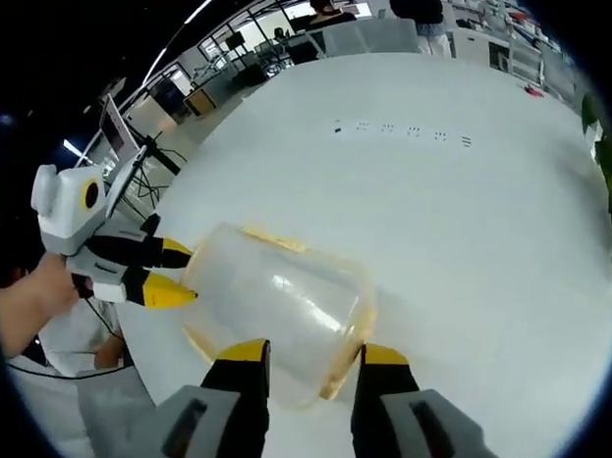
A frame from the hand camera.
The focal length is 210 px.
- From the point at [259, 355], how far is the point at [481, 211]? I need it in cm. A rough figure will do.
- 23 centimetres
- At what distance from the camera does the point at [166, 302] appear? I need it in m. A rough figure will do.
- 0.12 metres
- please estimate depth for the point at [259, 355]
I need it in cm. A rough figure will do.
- 8 centimetres
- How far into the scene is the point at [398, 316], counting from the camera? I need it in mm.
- 152 millimetres
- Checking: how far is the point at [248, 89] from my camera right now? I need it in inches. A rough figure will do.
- 140 inches
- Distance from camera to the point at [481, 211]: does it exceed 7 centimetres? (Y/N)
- Y
